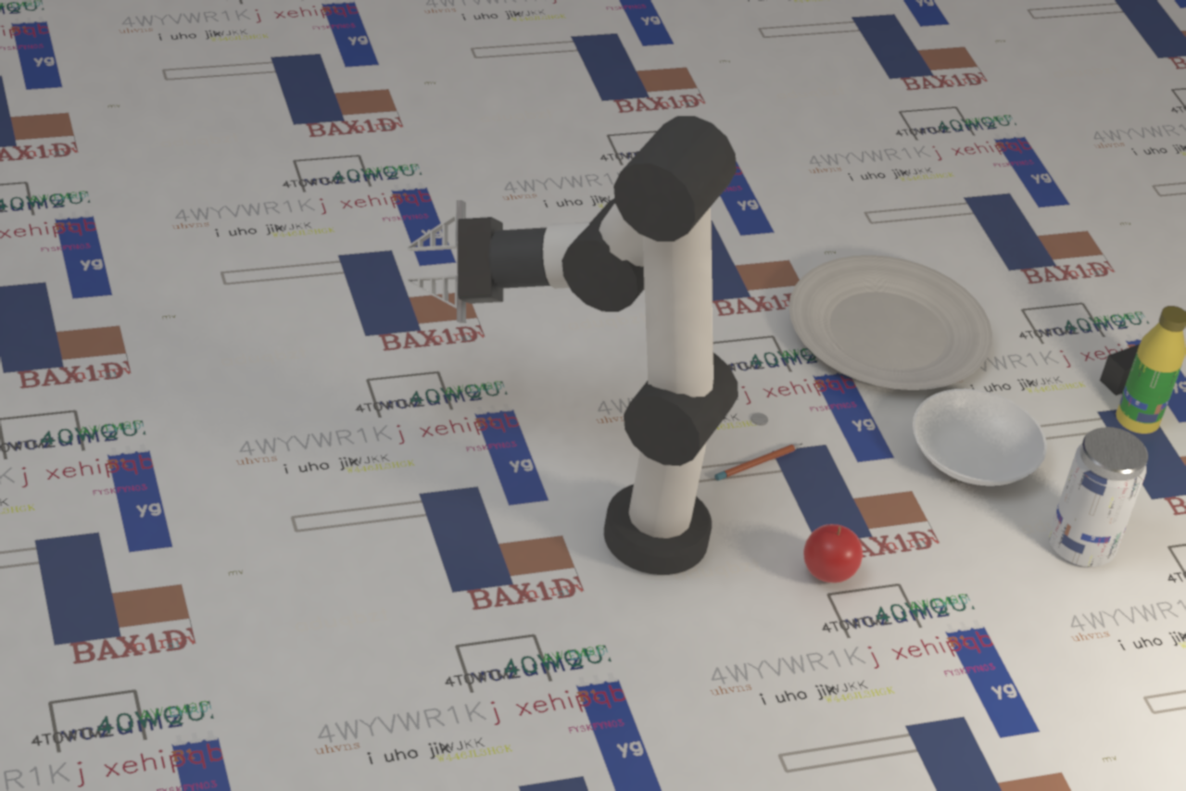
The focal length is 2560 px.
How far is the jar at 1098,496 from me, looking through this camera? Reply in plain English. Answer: Looks like 8.7ft.
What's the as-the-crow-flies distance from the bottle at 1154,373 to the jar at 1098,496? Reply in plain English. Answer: I get 0.8ft.
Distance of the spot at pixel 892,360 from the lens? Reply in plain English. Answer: About 9.6ft.
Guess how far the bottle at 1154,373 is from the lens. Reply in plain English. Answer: Roughly 9.3ft.
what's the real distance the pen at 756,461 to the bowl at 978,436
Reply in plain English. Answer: 0.9ft
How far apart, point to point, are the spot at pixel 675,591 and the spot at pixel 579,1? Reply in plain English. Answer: It comes to 3.5ft.
